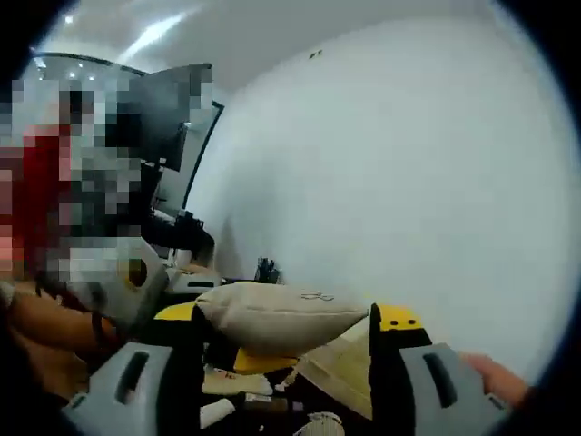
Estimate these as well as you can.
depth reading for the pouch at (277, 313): 9.5 centimeters
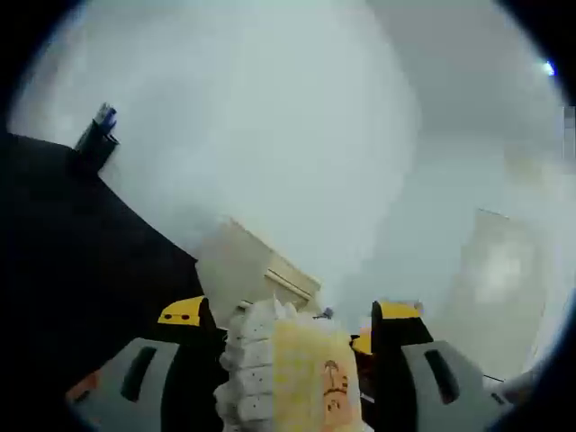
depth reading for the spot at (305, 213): 64.2 centimeters
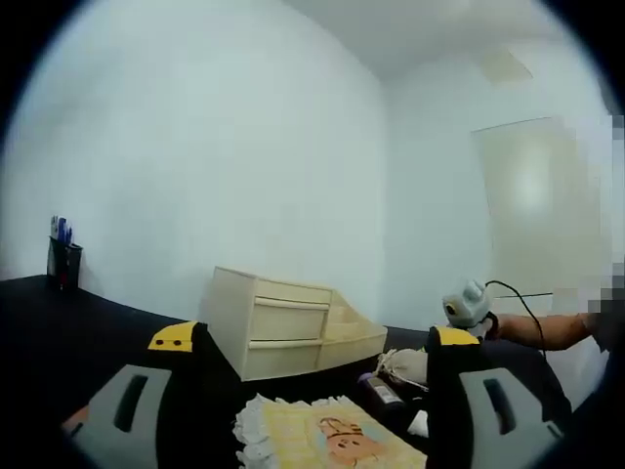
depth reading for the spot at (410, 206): 91.8 centimeters
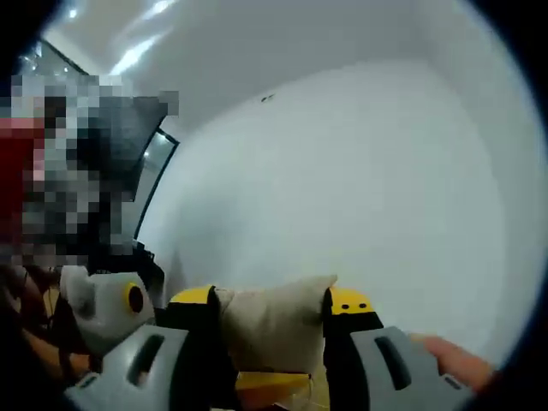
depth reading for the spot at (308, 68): 109.2 centimeters
